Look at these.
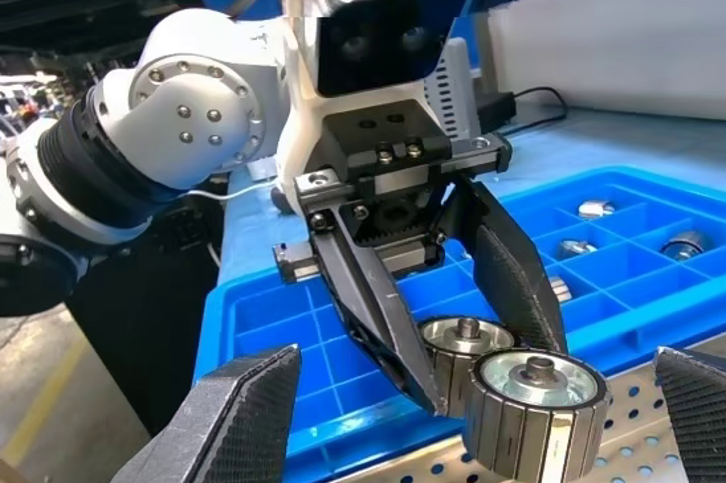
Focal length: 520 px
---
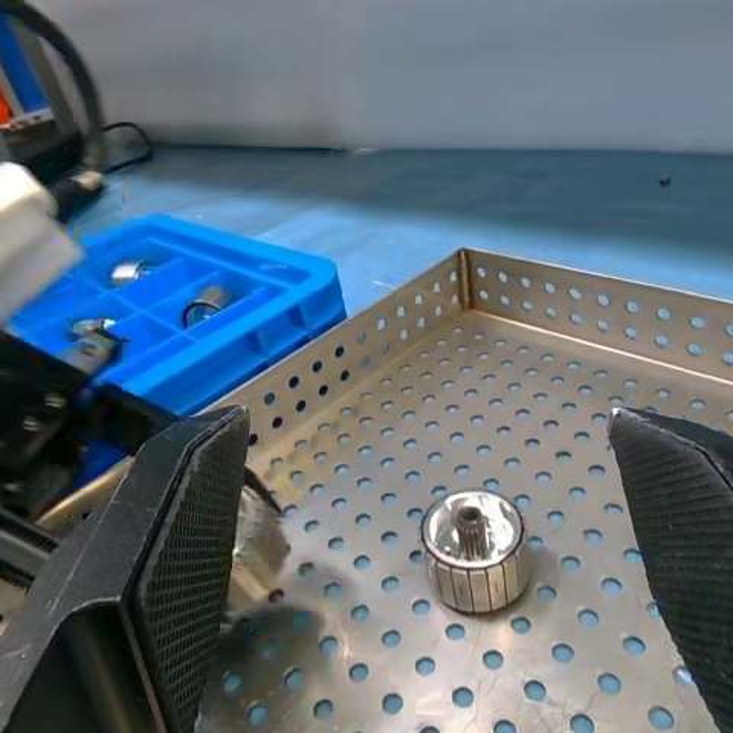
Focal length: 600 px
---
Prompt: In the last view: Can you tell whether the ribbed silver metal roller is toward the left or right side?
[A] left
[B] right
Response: [B]

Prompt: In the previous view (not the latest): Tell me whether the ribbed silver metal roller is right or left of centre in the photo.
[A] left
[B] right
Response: [B]

